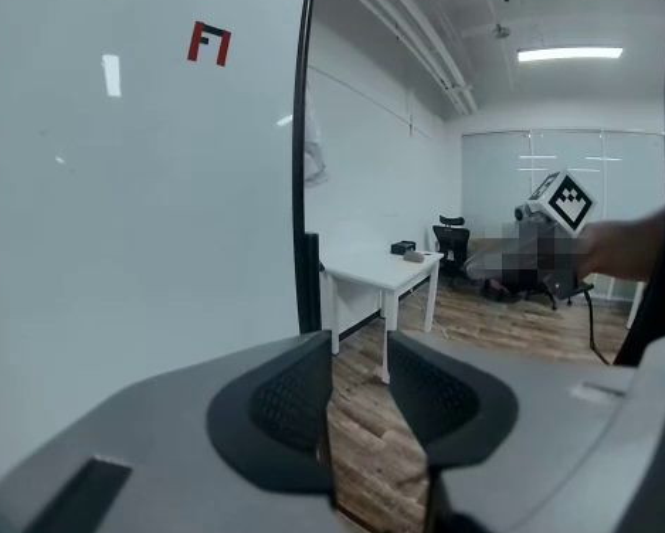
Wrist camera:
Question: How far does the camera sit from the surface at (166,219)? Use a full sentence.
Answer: The depth of the surface at (166,219) is 19.3 centimeters.

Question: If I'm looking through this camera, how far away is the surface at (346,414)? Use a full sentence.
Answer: The camera sees the surface at (346,414) at a depth of 122.5 centimeters.

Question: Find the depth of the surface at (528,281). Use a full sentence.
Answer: The surface at (528,281) sits 23.5 centimeters from the camera.

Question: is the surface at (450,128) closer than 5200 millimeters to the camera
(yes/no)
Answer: yes

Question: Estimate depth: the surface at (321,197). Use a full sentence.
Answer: Along the camera's viewing axis, the surface at (321,197) is 146.2 centimeters out.

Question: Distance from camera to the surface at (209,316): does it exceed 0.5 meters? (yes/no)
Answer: no

